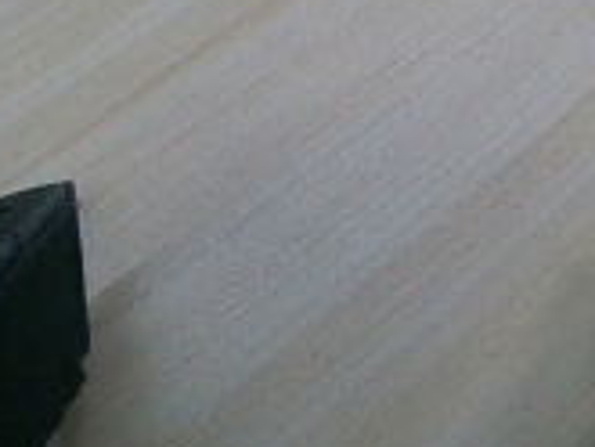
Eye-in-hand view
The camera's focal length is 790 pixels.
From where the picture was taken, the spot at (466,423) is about 4.0 inches away.
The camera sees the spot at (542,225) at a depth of 4.4 inches.
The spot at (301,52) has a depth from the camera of 4.9 inches.
